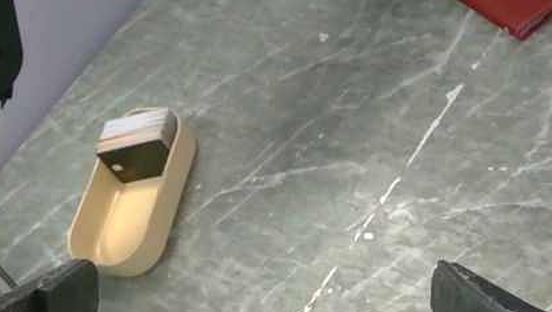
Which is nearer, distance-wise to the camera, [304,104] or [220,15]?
[304,104]

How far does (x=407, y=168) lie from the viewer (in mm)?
538

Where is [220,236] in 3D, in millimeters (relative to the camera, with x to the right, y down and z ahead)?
(-56, 82, 584)

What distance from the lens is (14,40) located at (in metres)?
0.405

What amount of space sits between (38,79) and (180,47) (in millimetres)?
209

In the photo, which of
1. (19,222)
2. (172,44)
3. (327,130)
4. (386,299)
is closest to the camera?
(386,299)

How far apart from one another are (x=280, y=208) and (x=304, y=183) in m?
0.035

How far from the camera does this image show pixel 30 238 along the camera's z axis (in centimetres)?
69.8

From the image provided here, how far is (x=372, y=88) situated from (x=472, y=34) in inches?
4.43

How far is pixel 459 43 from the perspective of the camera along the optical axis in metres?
0.588

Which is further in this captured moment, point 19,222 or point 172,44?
point 172,44

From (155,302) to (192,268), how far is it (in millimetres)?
50

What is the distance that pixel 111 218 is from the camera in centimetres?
65.0

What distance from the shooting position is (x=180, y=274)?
0.580m

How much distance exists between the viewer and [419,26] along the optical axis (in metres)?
0.621

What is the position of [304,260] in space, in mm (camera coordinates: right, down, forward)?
(26, 97, 530)

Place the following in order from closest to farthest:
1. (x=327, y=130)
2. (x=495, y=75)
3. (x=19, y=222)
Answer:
(x=495, y=75) → (x=327, y=130) → (x=19, y=222)

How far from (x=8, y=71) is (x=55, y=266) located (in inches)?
12.38

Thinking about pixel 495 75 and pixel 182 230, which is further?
pixel 182 230

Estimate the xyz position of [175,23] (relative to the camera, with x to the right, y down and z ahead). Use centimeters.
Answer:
(-13.6, -17.8, 80.1)

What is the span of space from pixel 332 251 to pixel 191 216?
0.168 m

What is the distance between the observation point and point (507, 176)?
0.493m

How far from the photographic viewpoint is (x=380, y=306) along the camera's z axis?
1.569ft
